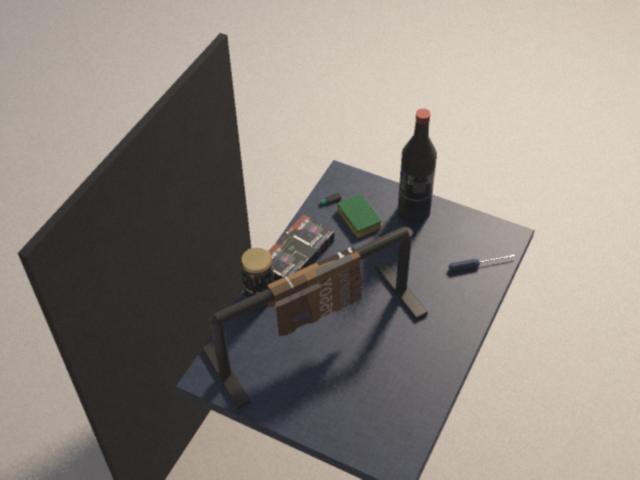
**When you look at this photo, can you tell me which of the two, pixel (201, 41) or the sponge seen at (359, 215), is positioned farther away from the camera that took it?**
pixel (201, 41)

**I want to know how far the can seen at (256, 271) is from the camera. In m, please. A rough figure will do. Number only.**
1.9

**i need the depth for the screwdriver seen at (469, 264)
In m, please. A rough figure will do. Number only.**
2.0

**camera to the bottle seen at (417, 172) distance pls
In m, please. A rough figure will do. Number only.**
2.0

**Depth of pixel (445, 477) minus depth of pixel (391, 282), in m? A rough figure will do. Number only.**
0.7

